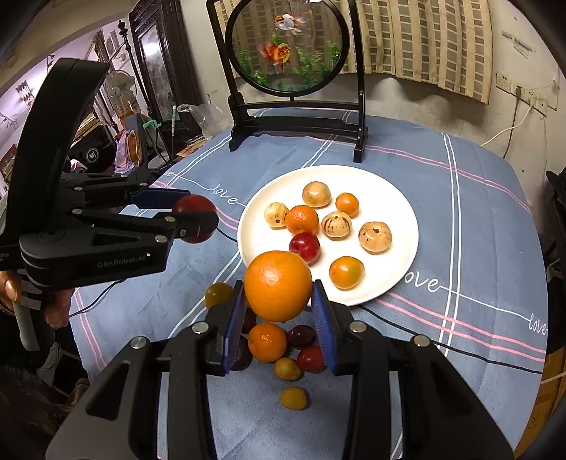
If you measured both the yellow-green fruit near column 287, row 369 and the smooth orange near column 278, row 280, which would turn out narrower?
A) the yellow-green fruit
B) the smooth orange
A
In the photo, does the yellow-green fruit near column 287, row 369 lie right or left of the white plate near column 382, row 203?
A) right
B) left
B
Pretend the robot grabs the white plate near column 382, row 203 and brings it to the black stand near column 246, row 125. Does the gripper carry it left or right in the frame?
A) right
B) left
B
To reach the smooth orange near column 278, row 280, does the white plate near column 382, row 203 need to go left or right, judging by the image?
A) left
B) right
A
